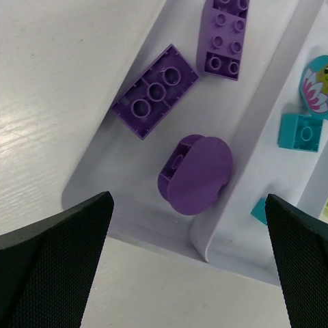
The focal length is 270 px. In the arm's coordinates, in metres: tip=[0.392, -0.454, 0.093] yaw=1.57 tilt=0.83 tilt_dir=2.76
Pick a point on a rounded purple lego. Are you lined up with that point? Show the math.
Rounded purple lego: at (194, 174)
Spot straight below the gripper: (166, 183)
Offset right in the image ~ 0.019 m
Offset up in the image ~ 0.006 m
Image right, in the arm's axes = (cos(yaw), sin(yaw)) = (cos(1.57), sin(1.57)) = (0.001, 1.000)
Image up, in the arm's axes = (-sin(yaw), cos(yaw)) = (-1.000, 0.001)
Move = offset right * image right + offset up * image up = 0.019 * (0.001, 1.000) + 0.006 * (-1.000, 0.001) = (-0.006, 0.019) m
Target = tip + move = (0.392, -0.454) + (-0.006, 0.019) = (0.386, -0.435) m
Distance to move = sqrt((-0.006)**2 + 0.019**2) = 0.01992 m
Lined up (within 0.02 m)? 0.01992 < 0.02, so yes
